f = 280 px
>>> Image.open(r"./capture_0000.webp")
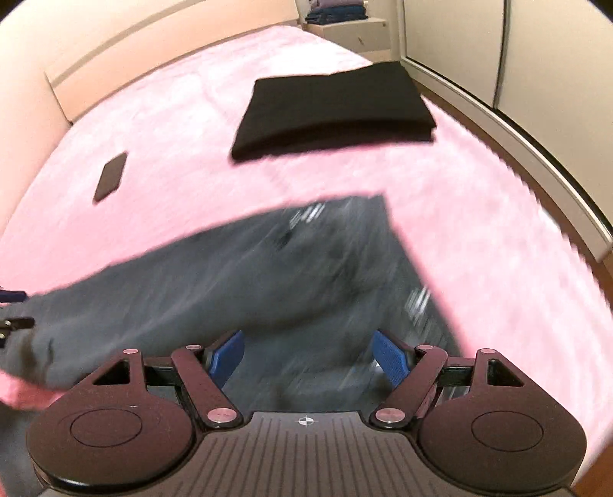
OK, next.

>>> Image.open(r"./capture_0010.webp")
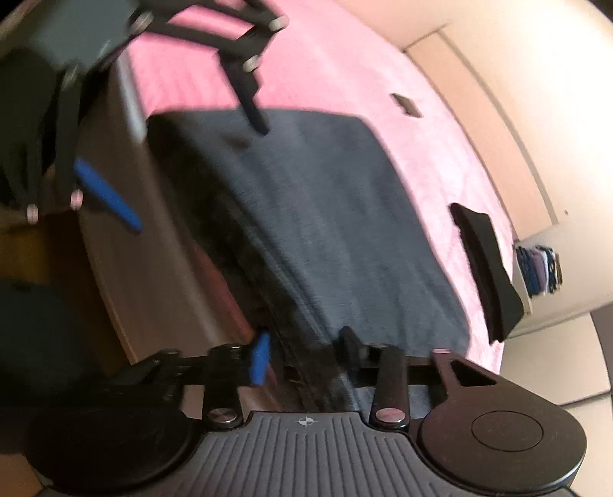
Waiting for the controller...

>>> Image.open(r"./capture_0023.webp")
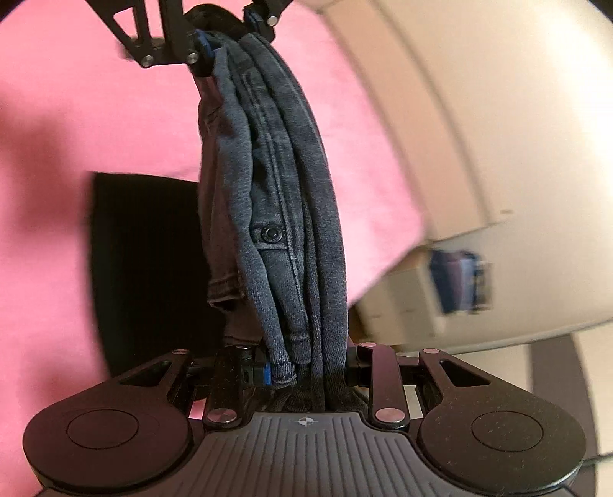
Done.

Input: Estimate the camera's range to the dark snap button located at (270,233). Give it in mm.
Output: 92mm
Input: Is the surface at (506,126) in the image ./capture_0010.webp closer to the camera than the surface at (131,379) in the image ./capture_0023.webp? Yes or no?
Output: no
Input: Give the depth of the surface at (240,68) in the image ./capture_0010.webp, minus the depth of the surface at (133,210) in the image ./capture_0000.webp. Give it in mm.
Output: -304mm
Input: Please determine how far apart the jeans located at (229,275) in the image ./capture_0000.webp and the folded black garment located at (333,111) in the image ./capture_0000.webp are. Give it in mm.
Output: 306mm
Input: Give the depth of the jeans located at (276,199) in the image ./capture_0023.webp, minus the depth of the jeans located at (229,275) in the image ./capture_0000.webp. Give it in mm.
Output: -197mm
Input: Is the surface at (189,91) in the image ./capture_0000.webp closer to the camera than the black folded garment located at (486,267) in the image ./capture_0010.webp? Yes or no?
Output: no
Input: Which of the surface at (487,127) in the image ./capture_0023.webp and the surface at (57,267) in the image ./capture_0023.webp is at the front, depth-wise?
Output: the surface at (57,267) in the image ./capture_0023.webp
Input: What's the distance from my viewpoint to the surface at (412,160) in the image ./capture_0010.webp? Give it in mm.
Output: 448mm
